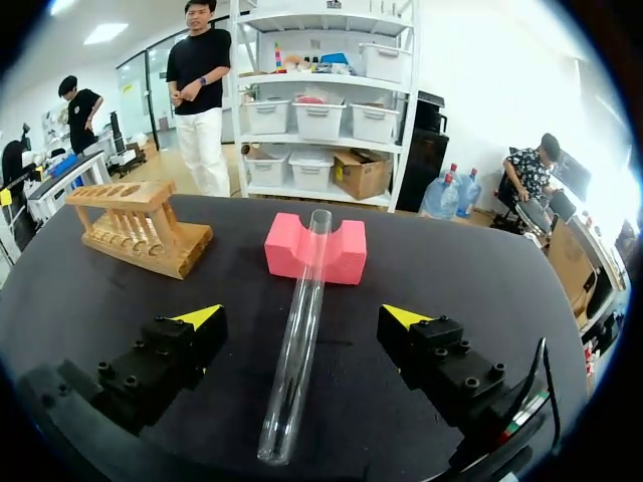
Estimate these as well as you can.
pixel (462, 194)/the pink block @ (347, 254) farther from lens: pixel (462, 194)
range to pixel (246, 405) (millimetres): 98
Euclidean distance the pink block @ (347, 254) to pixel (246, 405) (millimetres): 131
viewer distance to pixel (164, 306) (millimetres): 147
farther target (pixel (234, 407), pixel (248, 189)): pixel (248, 189)
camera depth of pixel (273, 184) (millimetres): 1558
